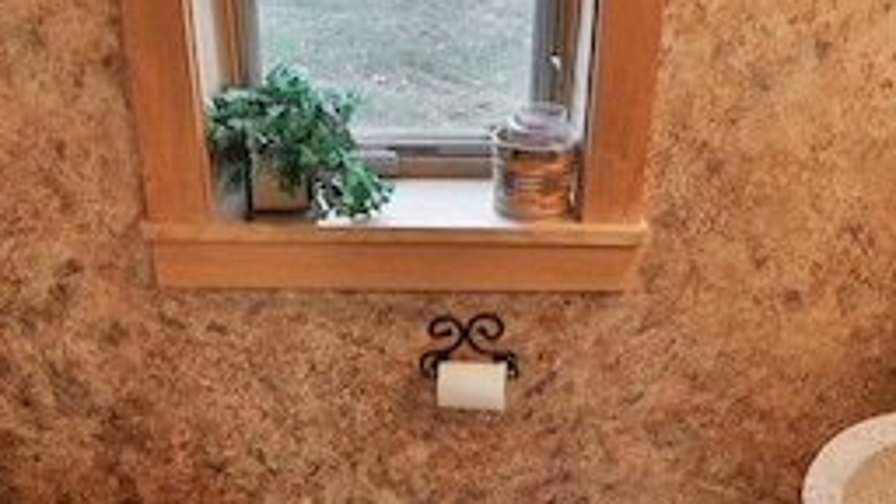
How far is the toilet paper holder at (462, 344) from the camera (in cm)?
181.2
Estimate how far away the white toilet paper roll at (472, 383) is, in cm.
178.1
